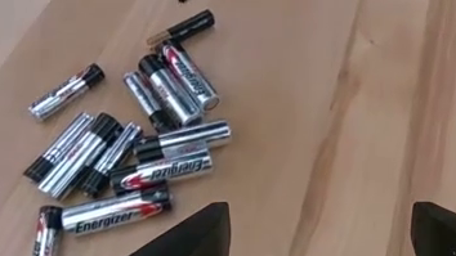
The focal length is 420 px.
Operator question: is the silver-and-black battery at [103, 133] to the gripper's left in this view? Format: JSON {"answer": true}
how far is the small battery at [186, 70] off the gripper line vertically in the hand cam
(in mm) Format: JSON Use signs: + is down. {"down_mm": -19}
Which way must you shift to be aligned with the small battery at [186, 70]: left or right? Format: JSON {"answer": "left"}
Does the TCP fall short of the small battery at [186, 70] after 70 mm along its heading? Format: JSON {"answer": true}
